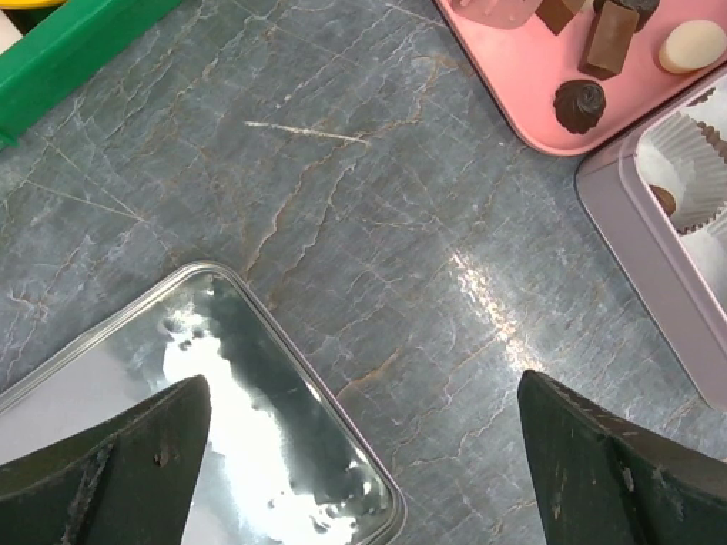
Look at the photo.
Which side should I shove the chocolate @ 579,103 from, left or right, so it slides out of the frame across the closer side edge?
left
If the camera were rotated 180 degrees about its viewing axis, would the chocolate @ 579,103 appear to the left of the gripper?
yes
